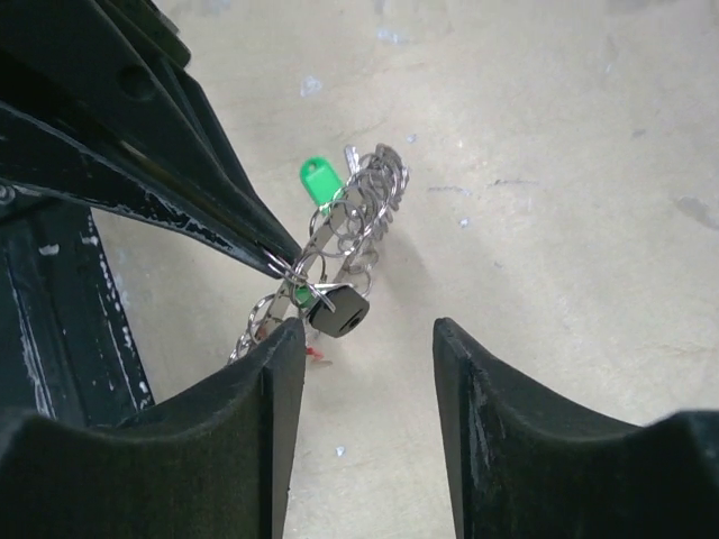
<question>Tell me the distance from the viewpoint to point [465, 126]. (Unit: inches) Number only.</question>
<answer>13.3</answer>
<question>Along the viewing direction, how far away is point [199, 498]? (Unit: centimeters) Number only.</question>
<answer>6.1</answer>
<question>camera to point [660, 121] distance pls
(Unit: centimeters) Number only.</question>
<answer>32.7</answer>
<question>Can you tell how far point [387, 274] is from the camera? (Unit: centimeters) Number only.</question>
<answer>31.7</answer>
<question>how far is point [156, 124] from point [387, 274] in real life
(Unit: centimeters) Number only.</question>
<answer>20.4</answer>
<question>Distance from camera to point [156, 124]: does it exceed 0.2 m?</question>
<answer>No.</answer>
